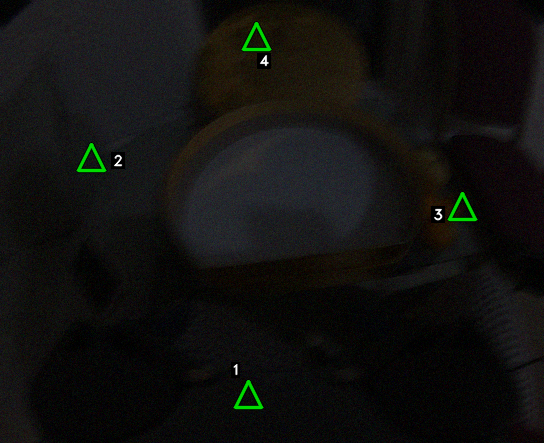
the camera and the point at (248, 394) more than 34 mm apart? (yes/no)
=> yes
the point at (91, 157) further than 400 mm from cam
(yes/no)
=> yes
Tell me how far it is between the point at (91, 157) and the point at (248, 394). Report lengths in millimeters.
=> 733
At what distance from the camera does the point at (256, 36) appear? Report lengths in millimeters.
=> 435
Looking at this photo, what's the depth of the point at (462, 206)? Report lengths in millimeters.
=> 416
